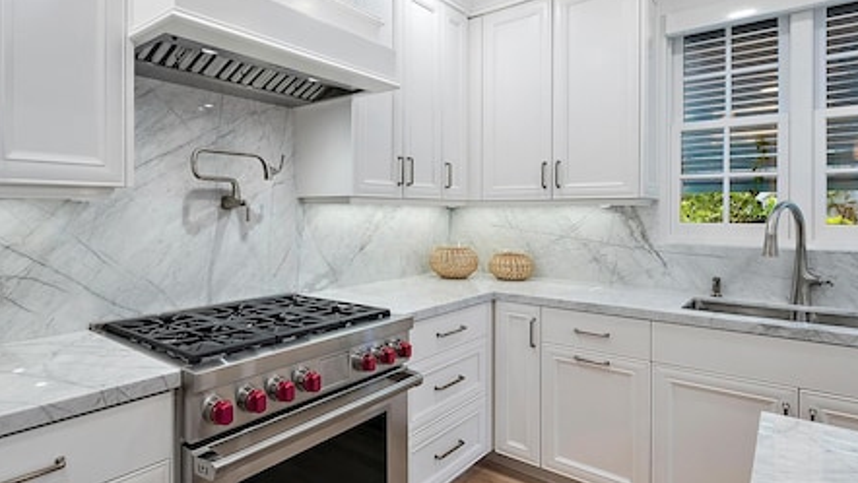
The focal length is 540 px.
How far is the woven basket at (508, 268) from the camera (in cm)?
307.4
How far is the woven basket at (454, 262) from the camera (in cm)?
309.8
